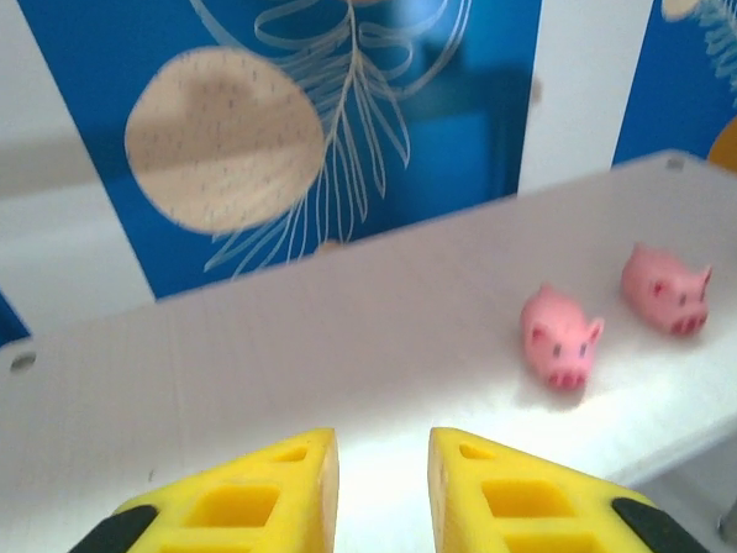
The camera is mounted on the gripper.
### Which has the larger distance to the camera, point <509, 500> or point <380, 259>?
point <380, 259>

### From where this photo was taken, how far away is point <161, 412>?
approximately 22.7 centimeters

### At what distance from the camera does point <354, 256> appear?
approximately 31.2 centimeters

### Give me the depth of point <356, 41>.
approximately 41.3 centimeters

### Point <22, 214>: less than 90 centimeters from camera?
yes

